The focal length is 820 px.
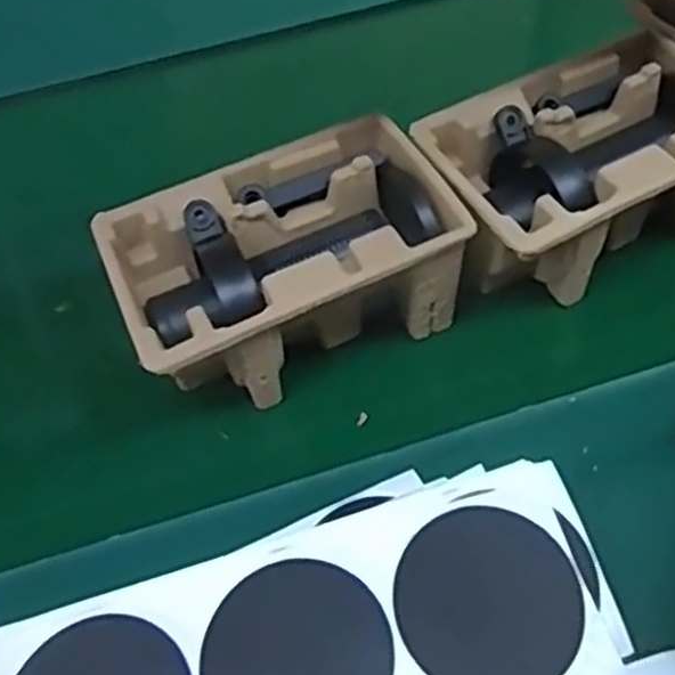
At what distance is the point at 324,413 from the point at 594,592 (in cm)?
21.7

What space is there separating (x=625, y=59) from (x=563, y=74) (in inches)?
2.11

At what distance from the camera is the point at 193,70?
90.0 cm

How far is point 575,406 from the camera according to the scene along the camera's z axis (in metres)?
0.546

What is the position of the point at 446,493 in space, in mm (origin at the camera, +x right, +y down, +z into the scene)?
(61, 87, 461)

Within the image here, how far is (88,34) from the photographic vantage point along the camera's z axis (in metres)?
1.195

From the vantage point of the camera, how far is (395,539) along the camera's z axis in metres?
0.445

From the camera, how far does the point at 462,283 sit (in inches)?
22.46

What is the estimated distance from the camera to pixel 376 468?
0.537 meters

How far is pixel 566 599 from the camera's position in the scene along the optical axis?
1.390 ft

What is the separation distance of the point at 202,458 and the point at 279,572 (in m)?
0.149

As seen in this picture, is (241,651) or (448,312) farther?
(448,312)

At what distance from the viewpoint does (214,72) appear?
0.905 meters

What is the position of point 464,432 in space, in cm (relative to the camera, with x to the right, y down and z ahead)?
(8.5, 6.3, 54.6)

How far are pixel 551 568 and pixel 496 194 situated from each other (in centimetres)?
27.3

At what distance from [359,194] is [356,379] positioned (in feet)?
0.433

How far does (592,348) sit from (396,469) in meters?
0.168

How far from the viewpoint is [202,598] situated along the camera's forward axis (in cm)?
43.8

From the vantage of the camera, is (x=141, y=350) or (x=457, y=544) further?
(x=141, y=350)

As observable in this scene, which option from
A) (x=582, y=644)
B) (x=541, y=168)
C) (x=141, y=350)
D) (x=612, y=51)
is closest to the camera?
(x=582, y=644)

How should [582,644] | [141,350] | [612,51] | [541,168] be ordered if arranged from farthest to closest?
1. [612,51]
2. [541,168]
3. [141,350]
4. [582,644]

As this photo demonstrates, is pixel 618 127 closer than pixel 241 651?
No

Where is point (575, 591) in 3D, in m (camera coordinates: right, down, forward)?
(0.123, 0.130, 0.426)
